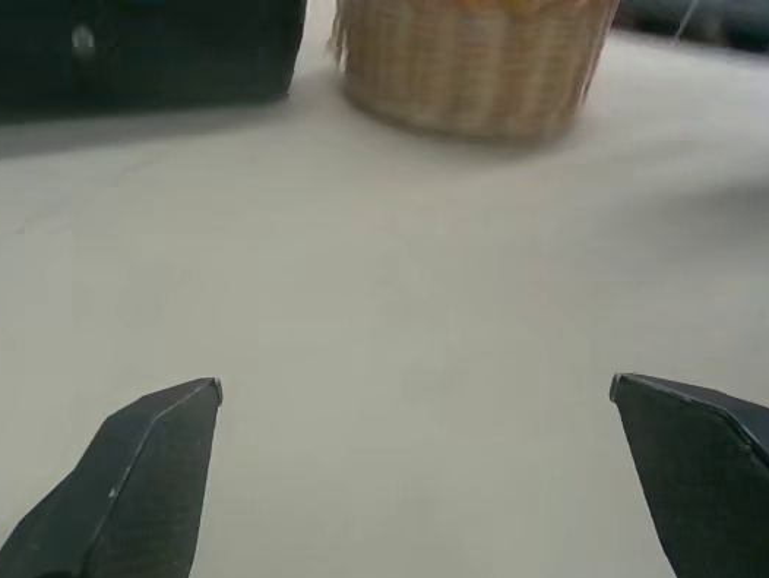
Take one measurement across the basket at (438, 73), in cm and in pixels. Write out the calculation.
Actual size ≈ 19.0 cm
Opposite edges: (342, 73), (594, 73)
Apparent size = 594 - 342 = 252 px
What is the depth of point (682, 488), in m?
0.082
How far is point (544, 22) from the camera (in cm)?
36.7
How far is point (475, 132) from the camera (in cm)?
42.3
